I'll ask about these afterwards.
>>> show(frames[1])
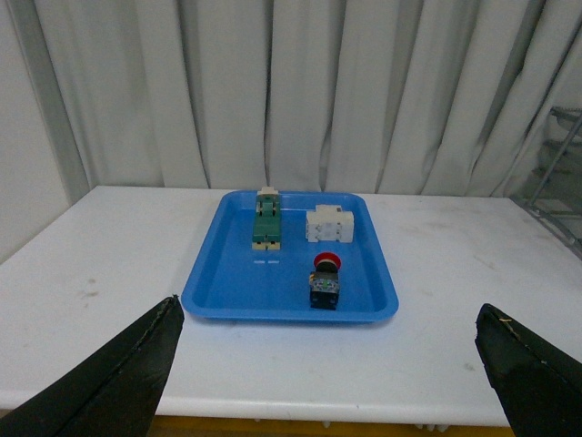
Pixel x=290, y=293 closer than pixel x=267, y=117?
Yes
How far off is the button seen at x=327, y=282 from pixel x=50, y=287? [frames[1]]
377 mm
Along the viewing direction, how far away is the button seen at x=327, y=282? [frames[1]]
457 mm
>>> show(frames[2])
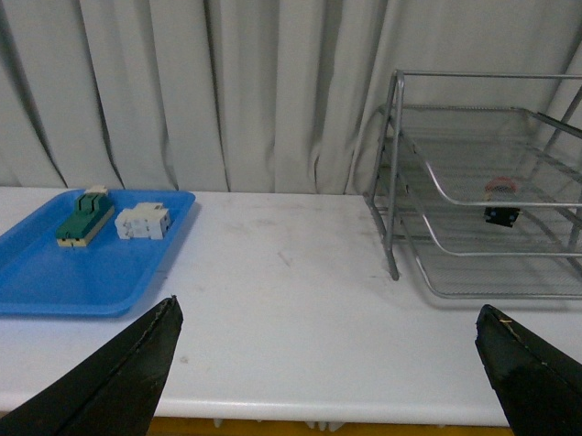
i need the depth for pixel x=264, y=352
405 mm
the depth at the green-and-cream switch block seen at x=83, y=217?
602 mm
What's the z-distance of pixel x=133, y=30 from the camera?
583 mm
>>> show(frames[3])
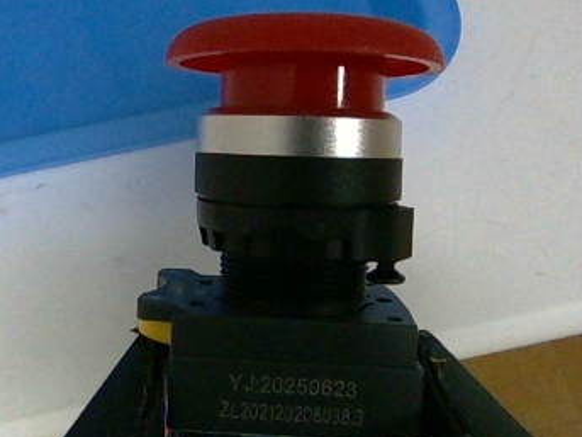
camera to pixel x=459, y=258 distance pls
263 mm
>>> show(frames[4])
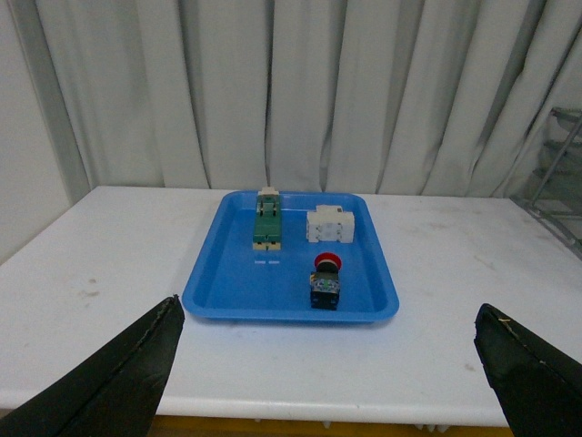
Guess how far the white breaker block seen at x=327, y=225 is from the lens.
578 mm
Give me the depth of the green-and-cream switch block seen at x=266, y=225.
578 mm
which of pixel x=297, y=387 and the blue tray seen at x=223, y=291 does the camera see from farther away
The blue tray seen at x=223, y=291
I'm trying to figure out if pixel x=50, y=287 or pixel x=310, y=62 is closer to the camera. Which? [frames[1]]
Pixel x=50, y=287
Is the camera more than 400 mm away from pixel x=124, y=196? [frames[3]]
No
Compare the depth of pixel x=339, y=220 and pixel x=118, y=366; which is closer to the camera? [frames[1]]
Pixel x=118, y=366
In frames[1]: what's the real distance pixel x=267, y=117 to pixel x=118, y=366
642 mm
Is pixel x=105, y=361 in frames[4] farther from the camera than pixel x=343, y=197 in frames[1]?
No
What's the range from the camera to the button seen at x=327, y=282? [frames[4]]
458 mm
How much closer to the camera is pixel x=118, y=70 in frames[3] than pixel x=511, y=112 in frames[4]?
352 mm
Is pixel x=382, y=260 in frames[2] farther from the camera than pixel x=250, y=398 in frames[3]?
Yes
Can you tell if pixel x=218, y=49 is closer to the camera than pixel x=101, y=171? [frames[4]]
Yes
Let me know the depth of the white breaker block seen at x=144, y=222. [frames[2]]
589 mm
